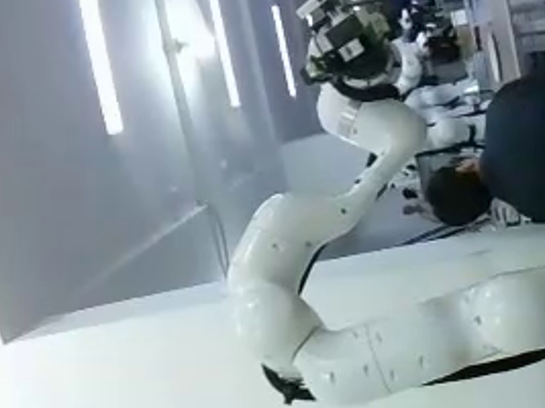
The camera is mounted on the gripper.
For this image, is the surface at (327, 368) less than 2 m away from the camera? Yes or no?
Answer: Yes
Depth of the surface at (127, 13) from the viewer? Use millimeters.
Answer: 3854 mm
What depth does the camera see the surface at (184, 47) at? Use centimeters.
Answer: 462.6 cm
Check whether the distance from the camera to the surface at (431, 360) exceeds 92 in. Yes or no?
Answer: No
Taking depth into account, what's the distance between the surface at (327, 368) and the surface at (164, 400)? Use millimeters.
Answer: 1333 mm
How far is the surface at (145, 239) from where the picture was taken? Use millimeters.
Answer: 3736 mm
